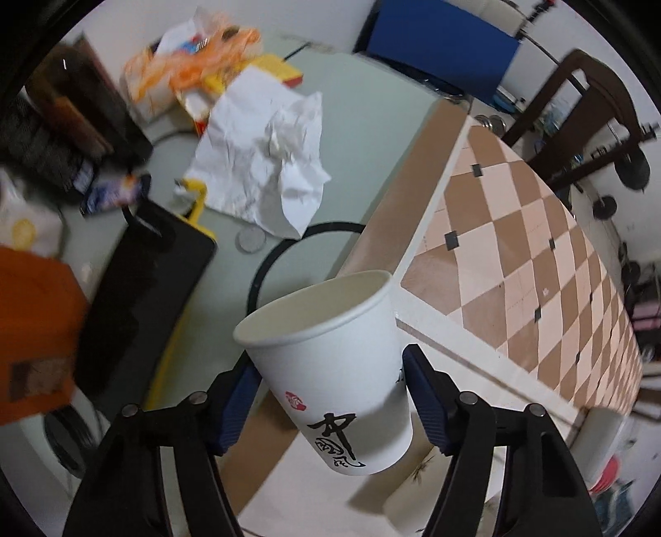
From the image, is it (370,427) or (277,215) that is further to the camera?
(277,215)

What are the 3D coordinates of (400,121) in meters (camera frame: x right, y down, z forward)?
(0.062, -0.145, 0.194)

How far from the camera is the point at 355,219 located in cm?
17.7

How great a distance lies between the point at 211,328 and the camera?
0.512 feet

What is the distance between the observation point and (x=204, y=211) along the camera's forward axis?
0.529ft

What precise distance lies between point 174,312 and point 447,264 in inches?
7.71

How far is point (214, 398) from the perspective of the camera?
0.073m

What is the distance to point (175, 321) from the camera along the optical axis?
0.136 metres

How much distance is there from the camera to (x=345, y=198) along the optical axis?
0.178 m

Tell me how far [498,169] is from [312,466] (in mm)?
320

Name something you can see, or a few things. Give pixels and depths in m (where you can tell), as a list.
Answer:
- orange box (32, 330)
- black tablet (144, 289): 0.133 m

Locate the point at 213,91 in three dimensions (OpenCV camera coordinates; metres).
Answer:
(-0.101, -0.160, 0.152)

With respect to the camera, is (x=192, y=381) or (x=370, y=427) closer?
(x=370, y=427)

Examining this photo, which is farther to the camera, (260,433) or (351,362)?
(260,433)

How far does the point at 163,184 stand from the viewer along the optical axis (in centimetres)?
15.9

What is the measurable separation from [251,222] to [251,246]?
0.017m

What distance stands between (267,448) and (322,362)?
5.09 inches

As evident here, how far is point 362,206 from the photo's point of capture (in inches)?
7.02
